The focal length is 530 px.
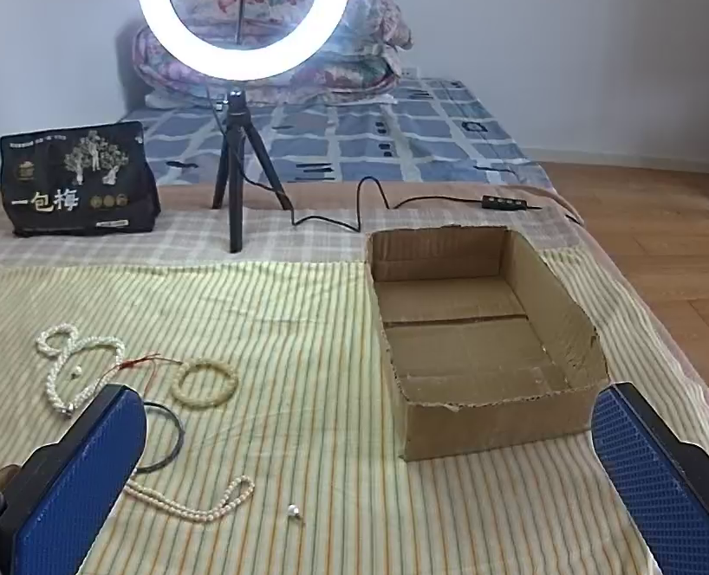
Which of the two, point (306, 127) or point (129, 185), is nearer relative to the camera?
point (129, 185)

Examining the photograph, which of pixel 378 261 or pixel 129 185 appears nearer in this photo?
pixel 378 261

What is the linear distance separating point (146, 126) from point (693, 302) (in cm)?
143.0

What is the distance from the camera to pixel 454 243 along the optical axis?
579 millimetres

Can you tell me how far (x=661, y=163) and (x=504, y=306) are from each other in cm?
187.2

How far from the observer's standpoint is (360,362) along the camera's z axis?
0.49m

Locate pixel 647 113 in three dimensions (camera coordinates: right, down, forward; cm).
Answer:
(118.1, -67.8, 182.7)

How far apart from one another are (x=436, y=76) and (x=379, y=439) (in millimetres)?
1659

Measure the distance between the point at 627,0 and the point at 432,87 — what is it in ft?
2.86

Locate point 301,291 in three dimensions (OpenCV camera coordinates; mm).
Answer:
(-58, 5, 582)

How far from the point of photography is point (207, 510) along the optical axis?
1.134 ft

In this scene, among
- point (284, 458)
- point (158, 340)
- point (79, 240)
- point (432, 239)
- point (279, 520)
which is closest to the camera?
point (279, 520)

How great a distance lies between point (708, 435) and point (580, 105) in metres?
1.76

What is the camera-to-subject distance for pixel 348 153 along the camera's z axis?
1.04 meters

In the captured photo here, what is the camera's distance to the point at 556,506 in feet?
1.13

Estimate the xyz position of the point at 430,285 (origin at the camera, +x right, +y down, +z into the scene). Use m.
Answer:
(0.083, -0.002, 0.580)

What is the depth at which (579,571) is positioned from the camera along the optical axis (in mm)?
298

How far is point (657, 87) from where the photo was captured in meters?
1.77

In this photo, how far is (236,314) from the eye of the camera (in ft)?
1.79

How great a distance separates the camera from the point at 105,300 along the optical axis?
55.4 cm

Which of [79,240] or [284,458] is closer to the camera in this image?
[284,458]

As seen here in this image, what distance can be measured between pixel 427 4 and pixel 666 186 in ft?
3.74

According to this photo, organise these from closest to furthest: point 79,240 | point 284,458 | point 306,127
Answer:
point 284,458, point 79,240, point 306,127
